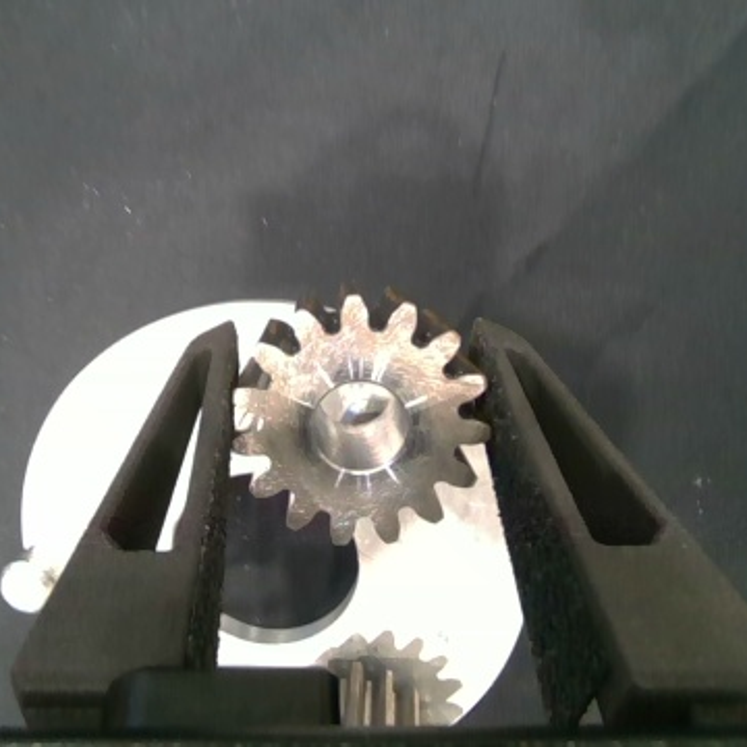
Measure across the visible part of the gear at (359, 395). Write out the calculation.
True span ≈ 3.7 cm
Endpoints: (354, 295), (365, 517)
Apparent span = √((365 - 354)² + (517 - 295)²) = 222 px
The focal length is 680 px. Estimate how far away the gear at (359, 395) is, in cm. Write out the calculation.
Depth = focal length · true span / apparent span = 680 · 3.7 / 222 = 11.3 cm
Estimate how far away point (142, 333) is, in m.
0.168
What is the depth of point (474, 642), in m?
0.175
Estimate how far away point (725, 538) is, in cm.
16.6
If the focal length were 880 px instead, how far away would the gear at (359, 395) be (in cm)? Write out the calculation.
Depth = focal length · true span / apparent span = 880 · 3.7 / 222 = 14.7 cm
